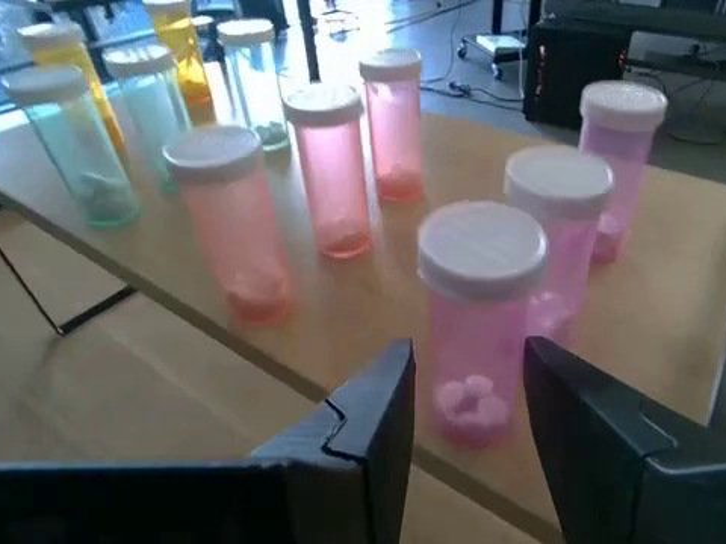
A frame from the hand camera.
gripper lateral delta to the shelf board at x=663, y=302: Right: 2.9 inches.
